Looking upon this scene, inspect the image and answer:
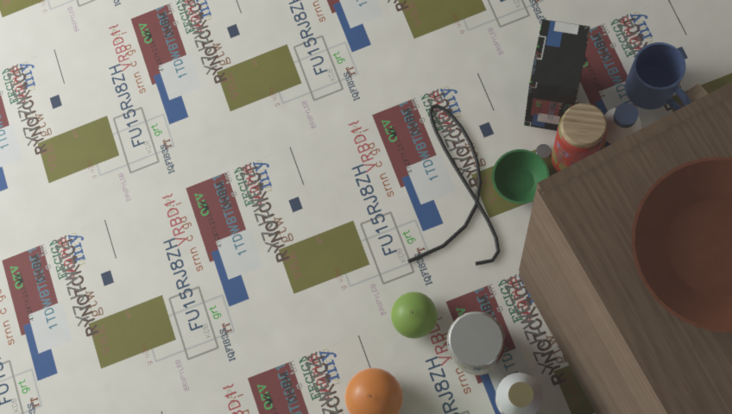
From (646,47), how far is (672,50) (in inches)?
1.40

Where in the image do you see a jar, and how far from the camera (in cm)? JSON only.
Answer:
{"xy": [578, 134], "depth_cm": 117.6}

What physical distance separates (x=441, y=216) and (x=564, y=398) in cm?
30.5

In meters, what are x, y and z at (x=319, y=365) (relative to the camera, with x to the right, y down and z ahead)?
(-0.065, 0.224, 1.301)

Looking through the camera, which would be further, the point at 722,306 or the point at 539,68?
the point at 539,68

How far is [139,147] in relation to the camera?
4.642 ft

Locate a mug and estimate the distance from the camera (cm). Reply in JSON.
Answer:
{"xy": [656, 72], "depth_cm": 133.7}

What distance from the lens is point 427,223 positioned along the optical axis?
52.38 inches

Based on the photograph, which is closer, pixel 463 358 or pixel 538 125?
pixel 463 358

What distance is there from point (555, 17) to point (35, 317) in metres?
0.897

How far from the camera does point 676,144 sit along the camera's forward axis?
2.746 ft

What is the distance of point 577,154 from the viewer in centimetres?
120.7

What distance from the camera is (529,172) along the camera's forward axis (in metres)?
1.325

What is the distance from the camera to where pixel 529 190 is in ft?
4.329

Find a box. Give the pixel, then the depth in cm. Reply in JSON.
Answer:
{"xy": [555, 72], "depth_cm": 117.8}

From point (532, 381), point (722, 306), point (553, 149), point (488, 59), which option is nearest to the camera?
point (722, 306)

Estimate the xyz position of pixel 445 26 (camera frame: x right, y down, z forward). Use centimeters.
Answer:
(12.1, -27.5, 140.0)

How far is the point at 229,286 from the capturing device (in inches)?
52.94

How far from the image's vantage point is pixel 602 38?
1.364 m

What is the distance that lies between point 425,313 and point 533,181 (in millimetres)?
254
